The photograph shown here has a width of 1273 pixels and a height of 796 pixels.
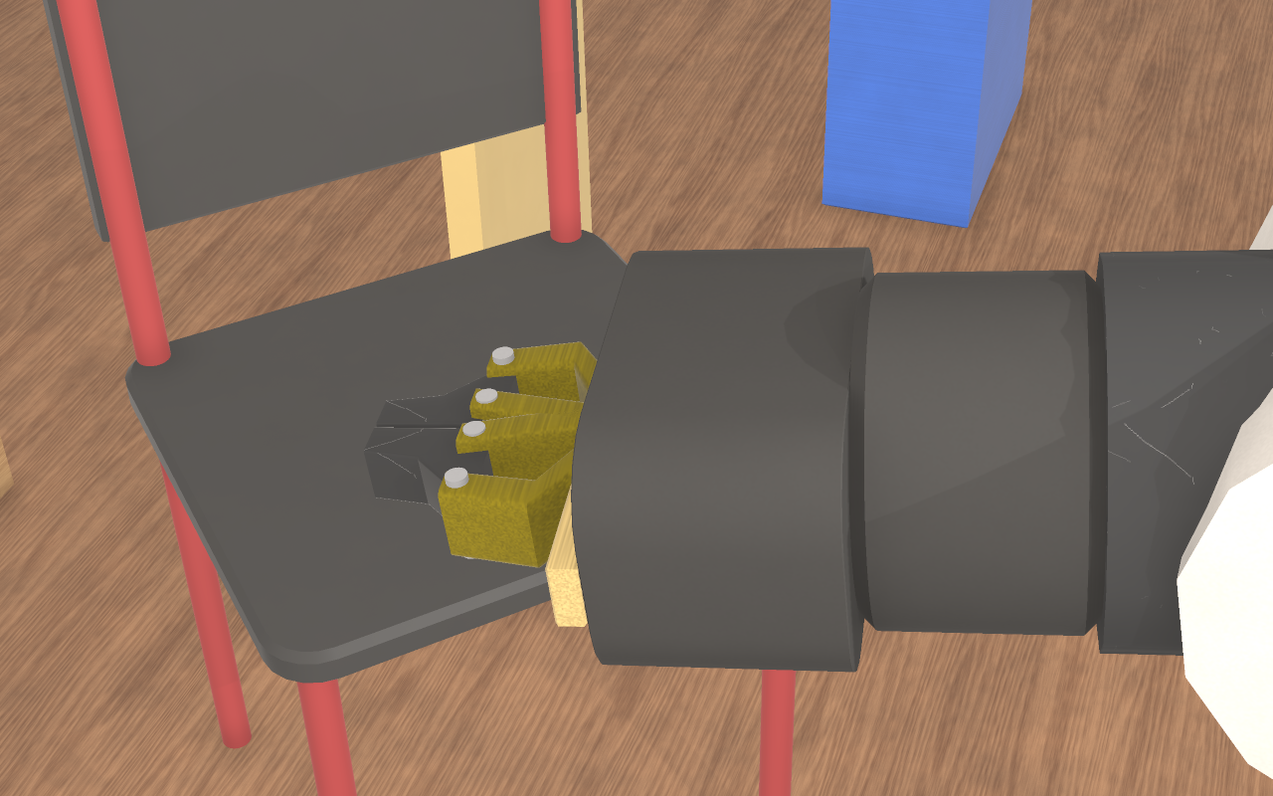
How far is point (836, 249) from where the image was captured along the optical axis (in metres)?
0.379

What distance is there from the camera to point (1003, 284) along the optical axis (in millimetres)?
347

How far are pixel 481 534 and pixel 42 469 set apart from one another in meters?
1.930

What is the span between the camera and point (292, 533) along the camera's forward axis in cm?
137.8

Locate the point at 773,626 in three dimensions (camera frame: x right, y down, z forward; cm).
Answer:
(2.5, 4.1, 33.9)

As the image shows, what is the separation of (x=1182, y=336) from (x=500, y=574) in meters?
1.039

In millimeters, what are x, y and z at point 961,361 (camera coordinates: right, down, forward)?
(58, -6, 334)

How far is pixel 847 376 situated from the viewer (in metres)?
0.340

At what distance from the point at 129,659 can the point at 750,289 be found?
5.496ft

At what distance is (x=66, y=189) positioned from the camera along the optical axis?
8.787ft

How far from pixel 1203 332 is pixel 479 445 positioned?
0.138 m

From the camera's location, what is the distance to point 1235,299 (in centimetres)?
32.9

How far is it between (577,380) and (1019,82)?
2504 mm

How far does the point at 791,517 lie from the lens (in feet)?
1.070

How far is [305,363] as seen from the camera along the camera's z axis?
1.546 m

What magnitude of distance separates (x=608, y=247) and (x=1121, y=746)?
0.689m

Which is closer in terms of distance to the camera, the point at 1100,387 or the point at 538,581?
the point at 1100,387

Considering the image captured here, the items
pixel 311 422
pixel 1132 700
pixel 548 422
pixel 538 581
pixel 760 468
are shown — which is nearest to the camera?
pixel 760 468

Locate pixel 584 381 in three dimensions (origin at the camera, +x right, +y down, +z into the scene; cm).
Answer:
(-1.1, -0.3, 38.5)

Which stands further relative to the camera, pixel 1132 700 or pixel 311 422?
pixel 1132 700

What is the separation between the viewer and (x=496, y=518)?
0.358 metres

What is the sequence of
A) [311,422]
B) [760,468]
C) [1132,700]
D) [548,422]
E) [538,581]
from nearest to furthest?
[760,468] → [548,422] → [538,581] → [311,422] → [1132,700]

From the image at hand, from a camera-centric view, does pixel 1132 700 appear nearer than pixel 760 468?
No
